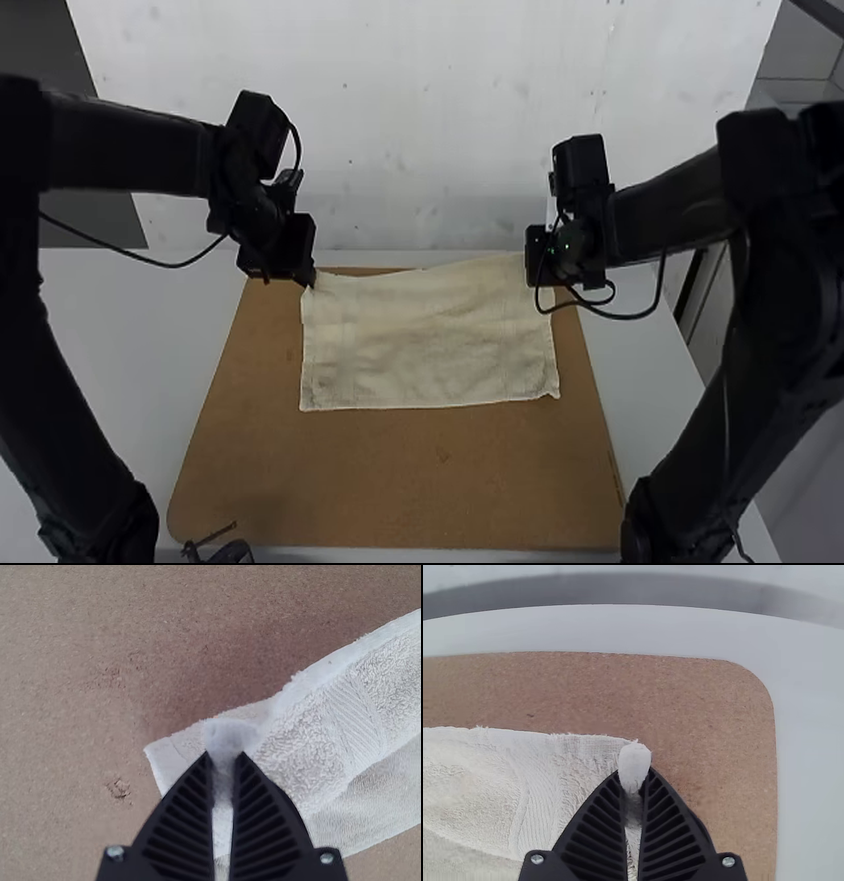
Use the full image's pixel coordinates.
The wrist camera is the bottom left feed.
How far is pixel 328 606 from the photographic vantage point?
0.25 meters

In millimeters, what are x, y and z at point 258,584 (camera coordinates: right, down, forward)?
(31, -92, 243)

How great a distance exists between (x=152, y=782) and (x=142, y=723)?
0.118ft

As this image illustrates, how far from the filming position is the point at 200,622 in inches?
9.36

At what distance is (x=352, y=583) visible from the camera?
0.827 ft

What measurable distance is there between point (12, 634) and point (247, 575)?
0.16m

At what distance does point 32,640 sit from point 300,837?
0.21m

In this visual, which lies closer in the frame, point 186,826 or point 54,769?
point 186,826

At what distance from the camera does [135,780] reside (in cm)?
23.1

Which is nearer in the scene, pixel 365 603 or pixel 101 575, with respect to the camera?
pixel 101 575

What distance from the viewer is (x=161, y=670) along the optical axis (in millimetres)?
234

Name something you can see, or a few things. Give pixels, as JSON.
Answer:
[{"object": "towel", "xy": [313, 732]}]

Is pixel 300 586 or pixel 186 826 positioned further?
pixel 300 586

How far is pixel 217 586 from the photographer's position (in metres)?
0.24

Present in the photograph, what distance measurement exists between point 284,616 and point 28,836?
8.85 inches

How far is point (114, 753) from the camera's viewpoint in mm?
230

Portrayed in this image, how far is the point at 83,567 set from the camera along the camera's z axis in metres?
0.23

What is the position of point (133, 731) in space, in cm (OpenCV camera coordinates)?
(-4.6, 0.5, 23.2)
